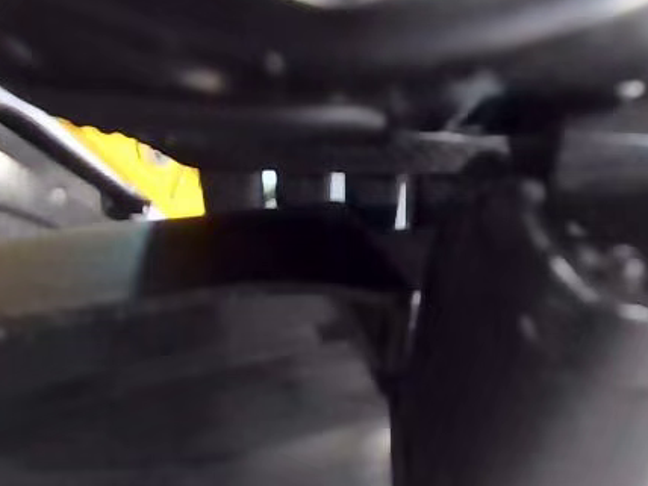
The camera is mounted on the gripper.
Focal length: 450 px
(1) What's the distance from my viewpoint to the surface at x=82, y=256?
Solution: 7.7 centimeters
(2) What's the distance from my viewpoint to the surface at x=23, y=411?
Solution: 8.1 centimeters
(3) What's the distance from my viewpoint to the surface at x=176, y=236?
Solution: 7.9 centimeters
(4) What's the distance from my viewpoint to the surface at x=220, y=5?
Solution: 4.5 centimeters
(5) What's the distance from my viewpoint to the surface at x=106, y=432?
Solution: 8.5 centimeters
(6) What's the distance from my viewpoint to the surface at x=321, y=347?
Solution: 7.6 centimeters
